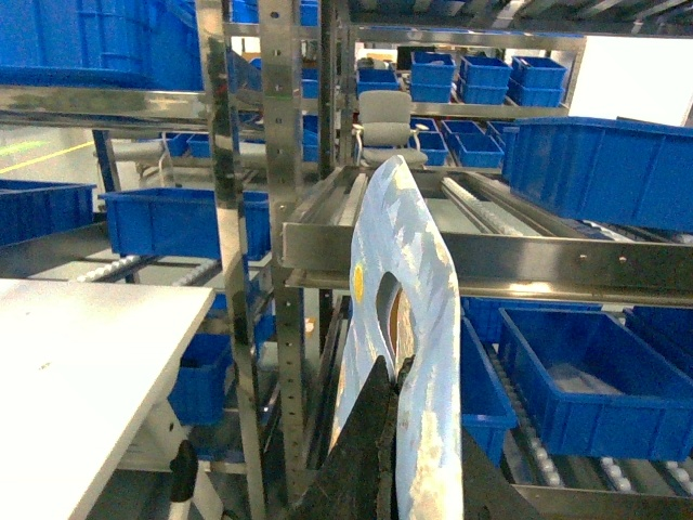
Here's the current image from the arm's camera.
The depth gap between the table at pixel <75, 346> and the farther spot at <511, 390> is five hundred forty-five millimetres.
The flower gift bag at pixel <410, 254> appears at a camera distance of ninety-three millimetres.
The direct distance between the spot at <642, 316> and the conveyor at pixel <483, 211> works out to six hundred twenty-one millimetres.
